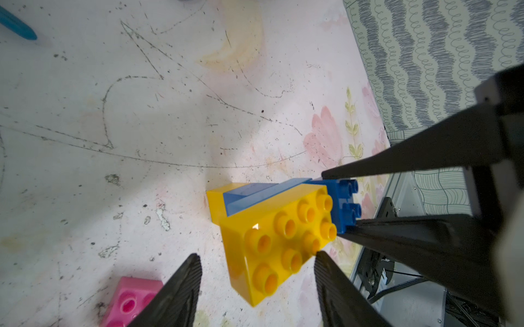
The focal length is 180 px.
the pink brick offset above or below gripper aim (wrist camera):
Down 4.9 centimeters
the pink brick offset left or right:
Left 8.7 centimeters
tool tip to the pink brick along axis:
1.4 centimeters
